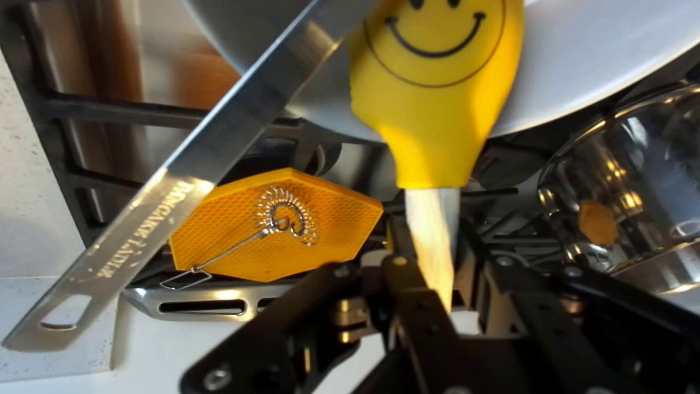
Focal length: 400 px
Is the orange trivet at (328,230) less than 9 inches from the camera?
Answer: no
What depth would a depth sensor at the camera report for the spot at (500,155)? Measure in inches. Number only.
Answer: 12.1
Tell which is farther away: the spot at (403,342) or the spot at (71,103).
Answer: spot at (71,103)
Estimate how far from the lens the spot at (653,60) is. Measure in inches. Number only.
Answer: 5.7
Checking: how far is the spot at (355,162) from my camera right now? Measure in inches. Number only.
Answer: 14.6
